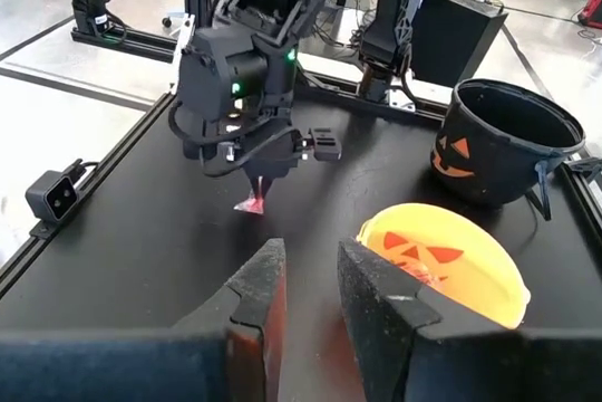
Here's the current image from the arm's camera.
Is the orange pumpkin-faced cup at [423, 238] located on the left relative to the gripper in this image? no
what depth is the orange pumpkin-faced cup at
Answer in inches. 15.5
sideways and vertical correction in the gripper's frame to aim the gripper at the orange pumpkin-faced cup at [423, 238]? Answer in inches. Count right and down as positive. [5.9, 4.8]
